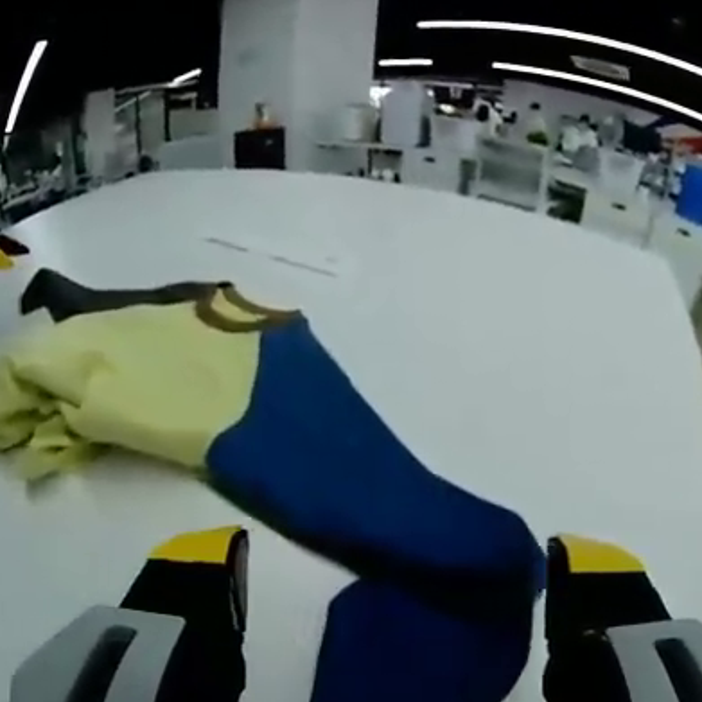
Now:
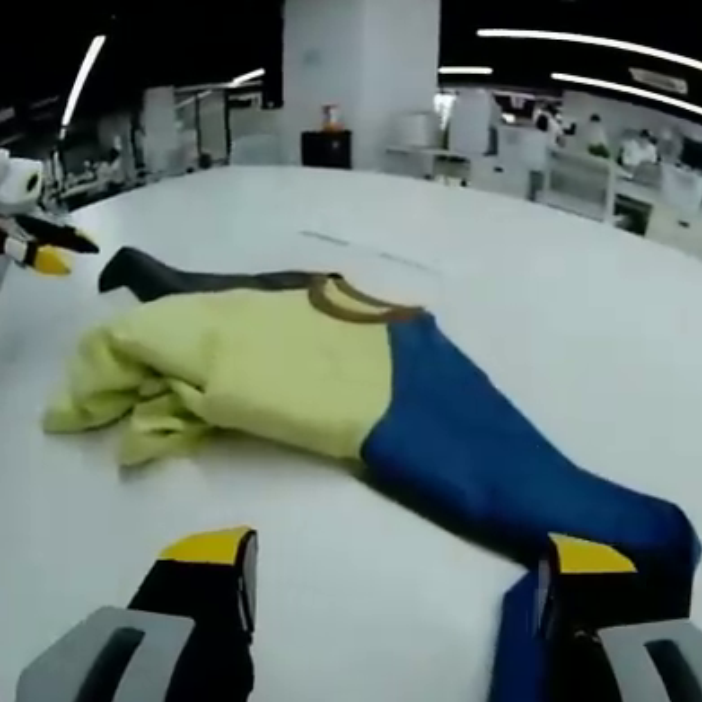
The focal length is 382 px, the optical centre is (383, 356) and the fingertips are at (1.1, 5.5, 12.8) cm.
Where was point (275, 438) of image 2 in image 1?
[143, 451]
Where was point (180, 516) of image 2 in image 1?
[76, 529]
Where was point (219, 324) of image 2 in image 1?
[107, 343]
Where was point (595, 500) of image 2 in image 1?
[436, 505]
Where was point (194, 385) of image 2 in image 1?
[75, 404]
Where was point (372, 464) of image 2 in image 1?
[217, 472]
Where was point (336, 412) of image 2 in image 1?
[193, 422]
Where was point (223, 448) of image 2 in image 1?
[105, 461]
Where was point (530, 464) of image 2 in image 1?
[373, 468]
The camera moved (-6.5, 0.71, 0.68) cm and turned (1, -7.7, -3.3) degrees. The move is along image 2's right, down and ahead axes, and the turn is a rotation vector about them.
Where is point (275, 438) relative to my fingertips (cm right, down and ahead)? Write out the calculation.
Match in image 1: (143, 451)
Lens distortion: too large to triangulate
Estimated depth ~ 21.1 cm
Right of the camera ~ -6.2 cm
Down from the camera ~ 4.7 cm
Offset = (right, down, depth) - fingertips = (-6.2, 4.7, 21.1) - (1.1, 5.5, 12.8) = (-7.3, -0.8, 8.3) cm
Between the fingers? no
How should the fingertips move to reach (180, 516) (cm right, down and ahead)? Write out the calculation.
Match in image 1: (76, 529)
Lens distortion: too large to triangulate
Estimated depth ~ 17.4 cm
Right of the camera ~ -11.0 cm
Down from the camera ~ 8.7 cm
Offset = (right, down, depth) - fingertips = (-11.0, 8.7, 17.4) - (1.1, 5.5, 12.8) = (-12.1, 3.2, 4.6) cm
Between the fingers? no
